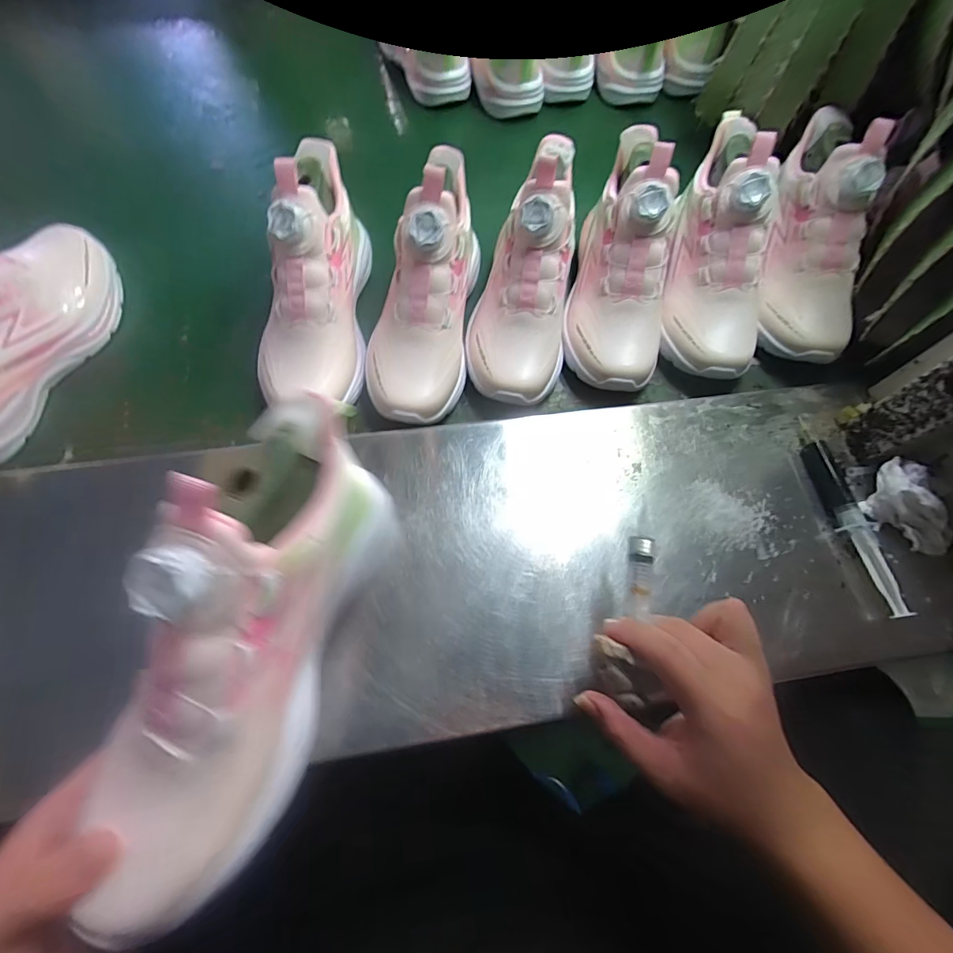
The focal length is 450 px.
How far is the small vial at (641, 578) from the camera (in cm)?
28.4
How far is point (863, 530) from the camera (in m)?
0.358
